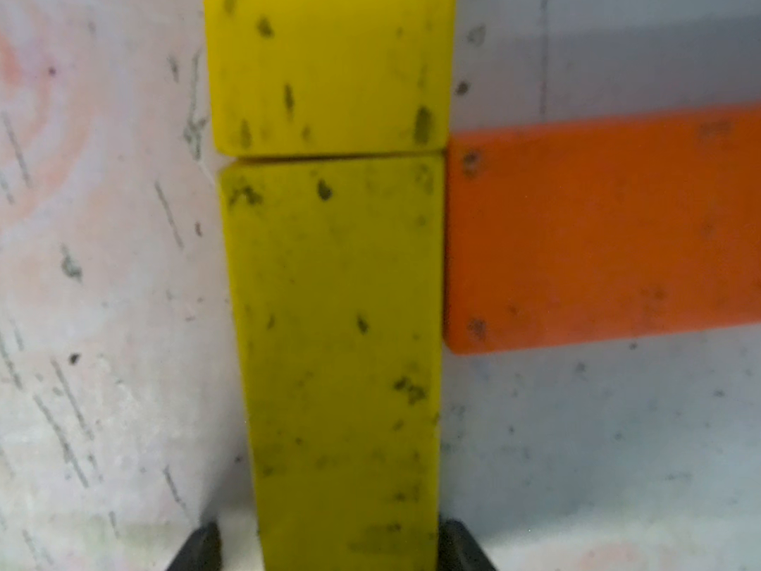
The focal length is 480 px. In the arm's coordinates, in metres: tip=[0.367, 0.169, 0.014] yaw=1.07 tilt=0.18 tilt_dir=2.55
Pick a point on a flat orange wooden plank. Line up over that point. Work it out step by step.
Flat orange wooden plank: at (697, 222)
Going straight down, the gripper lands at: (318, 542)
Gap right in the picture ≈ 0.050 m
Gap up in the picture ≈ 0.064 m
Picture right, in the arm's axes = (cos(yaw), sin(yaw)) = (cos(1.07), sin(1.07)) = (0.480, 0.877)
Picture up, in the arm's axes = (-sin(yaw), cos(yaw)) = (-0.877, 0.480)
Move = gap right × picture right + gap up × picture up = 0.050 × (0.480, 0.877) + 0.064 × (-0.877, 0.480) = (-0.032, 0.075) m
Target = tip + move = (0.367, 0.169) + (-0.032, 0.075) = (0.335, 0.244) m
Distance to move = √((-0.032)² + 0.075²) = 0.082 m
Lined up before the move (within 0.02 m)? 0.082 ≥ 0.02, so no
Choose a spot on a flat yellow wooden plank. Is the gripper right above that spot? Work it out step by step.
Flat yellow wooden plank: at (337, 348)
Going straight down, the gripper lands at: (318, 542)
Gap right in the picture ≈ 0.002 m
Gap up in the picture ≈ 0.046 m
Picture right, in the arm's axes = (cos(yaw), sin(yaw)) = (cos(1.07), sin(1.07)) = (0.480, 0.877)
Picture up, in the arm's axes = (-sin(yaw), cos(yaw)) = (-0.877, 0.480)
Move = gap right × picture right + gap up × picture up = 0.002 × (0.480, 0.877) + 0.046 × (-0.877, 0.480) = (-0.039, 0.024) m
Target = tip + move = (0.367, 0.169) + (-0.039, 0.024) = (0.328, 0.193) m
Distance to move = √((-0.039)² + 0.024²) = 0.046 m
Lined up (within 0.02 m)? 0.046 ≥ 0.02, so no
